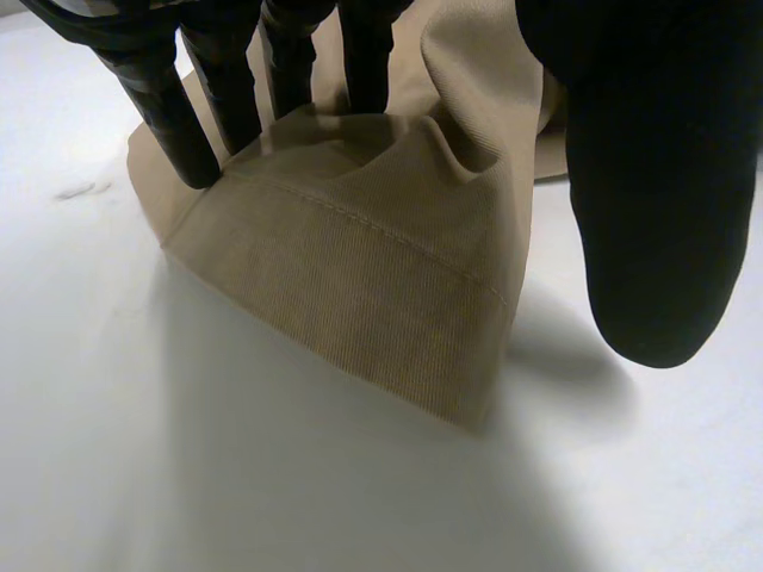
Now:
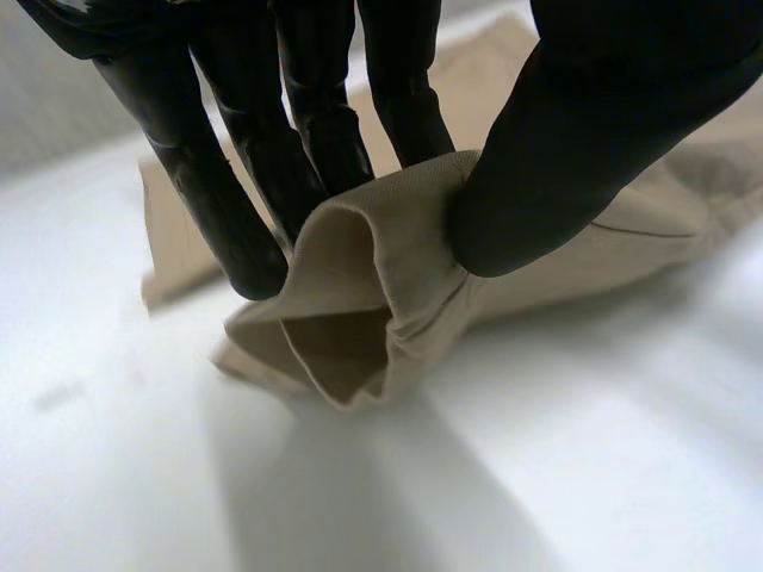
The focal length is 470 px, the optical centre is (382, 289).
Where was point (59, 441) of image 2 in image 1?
[67, 235]
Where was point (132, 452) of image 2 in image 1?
[148, 268]
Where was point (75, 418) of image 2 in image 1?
[93, 215]
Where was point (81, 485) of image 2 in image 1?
[77, 290]
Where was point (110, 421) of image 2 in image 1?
[131, 227]
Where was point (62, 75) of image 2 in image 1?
out of view
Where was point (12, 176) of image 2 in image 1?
out of view
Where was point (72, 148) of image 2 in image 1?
out of view
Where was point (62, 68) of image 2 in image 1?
out of view
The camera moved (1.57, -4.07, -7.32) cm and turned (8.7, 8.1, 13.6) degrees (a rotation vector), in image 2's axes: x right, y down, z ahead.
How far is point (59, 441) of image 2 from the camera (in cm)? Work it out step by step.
In image 1: (67, 235)
Lens distortion: small
Without the rotation = (67, 235) rotated by (-8.7, -8.1, -13.6) degrees = (-38, 397)
Shift in x = -38 - 59 = -97 px
Pixels from centre = -38 - 382 = -420 px
Depth = (focal length * move right - pixels from centre * move ahead) / shift = (470 * 1.57 - (-420) * (-7.32)) / (-97) = (737.9 - 3074.4) / (-97) = -2336.5 / (-97) = 24.1 cm
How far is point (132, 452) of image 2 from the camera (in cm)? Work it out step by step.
In image 1: (148, 268)
Lens distortion: small
Without the rotation = (148, 268) rotated by (-8.7, -8.1, -13.6) degrees = (65, 410)
Shift in x = 65 - 132 = -67 px
Pixels from centre = 65 - 382 = -317 px
Depth = (focal length * move right - pixels from centre * move ahead) / shift = (470 * 1.57 - (-317) * (-7.32)) / (-67) = (737.9 - 2320.44) / (-67) = -1582.54 / (-67) = 23.6 cm
